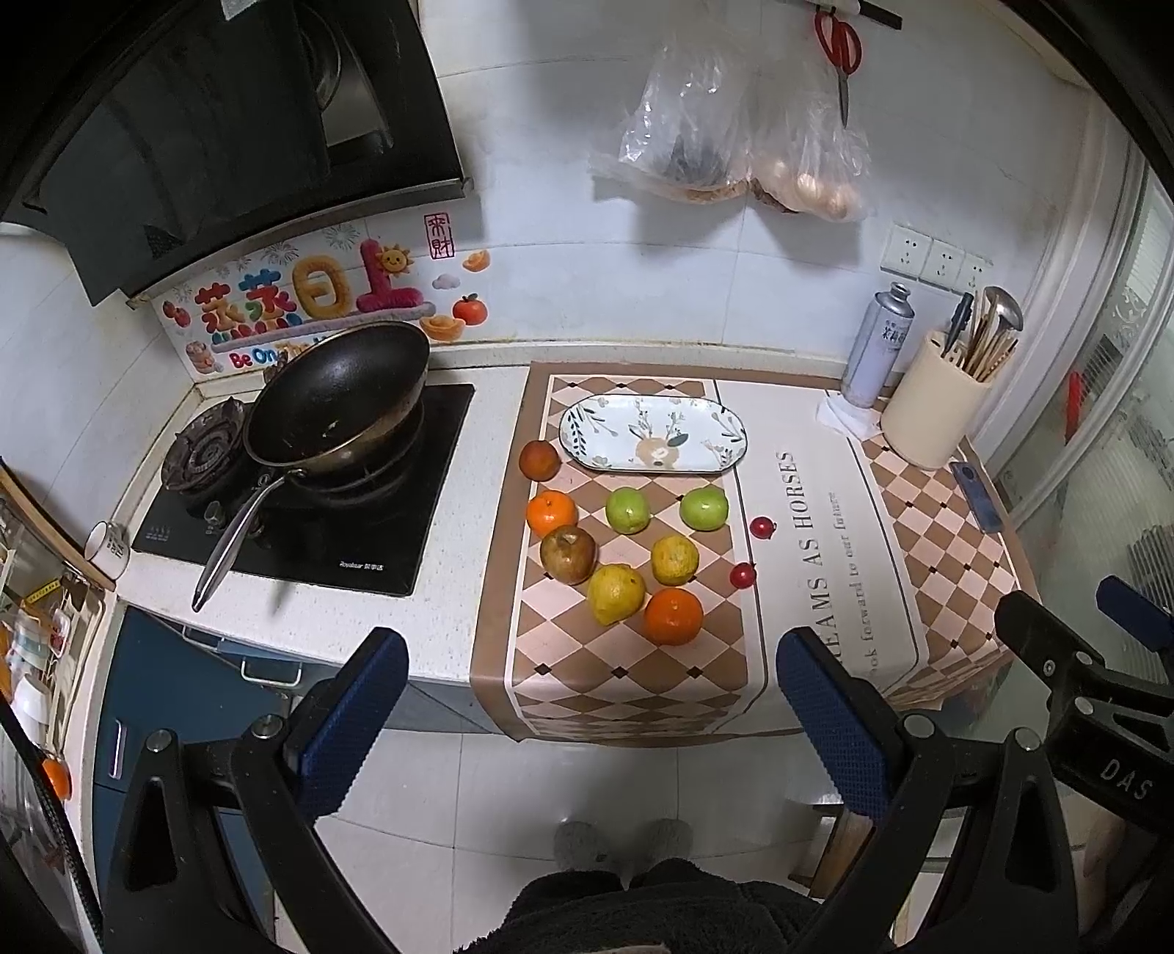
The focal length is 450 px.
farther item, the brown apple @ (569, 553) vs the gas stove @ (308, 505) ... The gas stove.
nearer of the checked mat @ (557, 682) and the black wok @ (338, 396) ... The checked mat.
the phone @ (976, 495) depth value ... 58.6 centimeters.
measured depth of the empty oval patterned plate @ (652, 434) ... 67.5 centimeters.
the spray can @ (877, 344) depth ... 62.7 centimeters.
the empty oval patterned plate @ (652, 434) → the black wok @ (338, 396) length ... 52.4 centimeters.
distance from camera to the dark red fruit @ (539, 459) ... 60.4 centimeters.
